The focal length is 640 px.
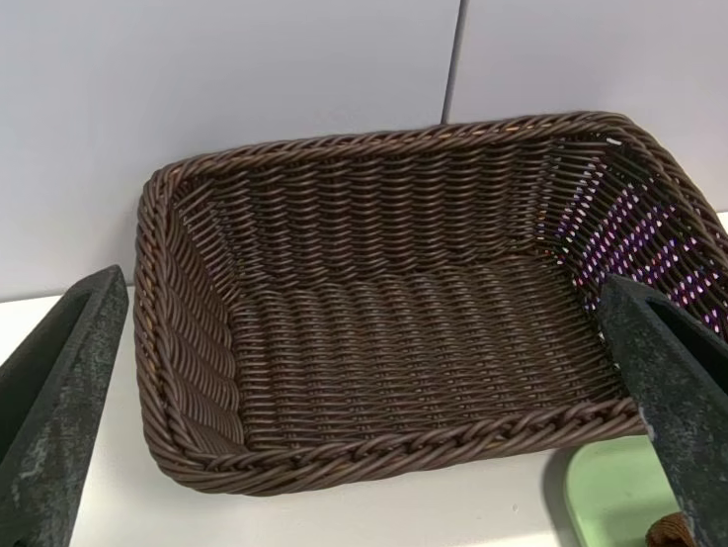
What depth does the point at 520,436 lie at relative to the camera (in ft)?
0.880

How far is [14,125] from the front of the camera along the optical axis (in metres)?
0.325

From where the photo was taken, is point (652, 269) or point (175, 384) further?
point (652, 269)

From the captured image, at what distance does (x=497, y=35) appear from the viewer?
1.139 ft

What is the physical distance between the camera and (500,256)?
444mm

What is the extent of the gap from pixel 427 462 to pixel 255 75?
21.2 cm

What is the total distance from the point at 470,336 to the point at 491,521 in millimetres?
112

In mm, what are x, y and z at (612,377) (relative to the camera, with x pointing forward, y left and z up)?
(391, -148, -63)

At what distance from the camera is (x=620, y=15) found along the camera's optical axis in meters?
0.353

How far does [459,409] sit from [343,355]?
0.076m

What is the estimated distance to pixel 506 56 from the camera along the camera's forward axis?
35.8cm

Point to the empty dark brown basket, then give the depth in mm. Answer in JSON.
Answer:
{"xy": [372, 449], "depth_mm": 259}

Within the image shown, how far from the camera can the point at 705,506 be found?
0.301ft

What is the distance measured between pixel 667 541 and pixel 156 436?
0.813 feet

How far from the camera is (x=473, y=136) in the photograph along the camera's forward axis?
0.381 metres

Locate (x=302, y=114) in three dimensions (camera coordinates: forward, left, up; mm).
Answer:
(359, 35, 88)

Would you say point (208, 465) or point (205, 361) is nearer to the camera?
point (208, 465)
